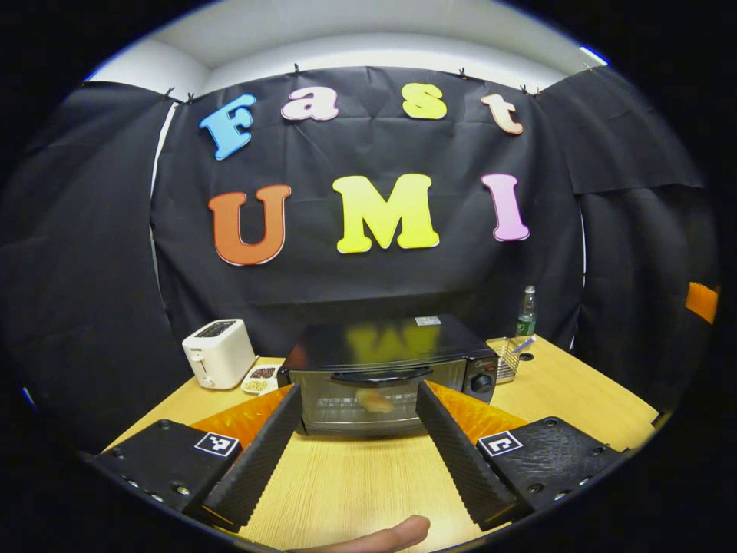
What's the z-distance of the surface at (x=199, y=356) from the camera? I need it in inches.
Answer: Approx. 16.6 inches.
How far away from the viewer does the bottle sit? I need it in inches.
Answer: Approx. 21.9 inches.
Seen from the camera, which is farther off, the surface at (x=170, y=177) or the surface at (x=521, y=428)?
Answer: The surface at (x=170, y=177).
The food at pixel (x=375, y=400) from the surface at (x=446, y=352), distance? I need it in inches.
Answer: Approx. 5.1 inches.
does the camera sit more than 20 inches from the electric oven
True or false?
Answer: False.
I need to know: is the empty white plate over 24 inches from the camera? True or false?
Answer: No empty white plate in this image.
